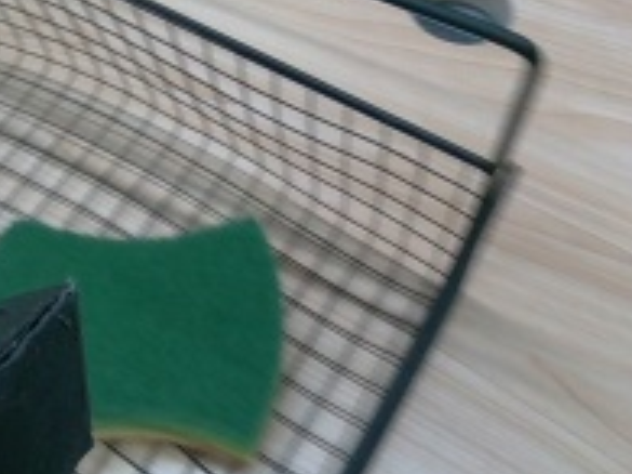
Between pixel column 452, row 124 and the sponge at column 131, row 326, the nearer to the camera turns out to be the sponge at column 131, row 326.
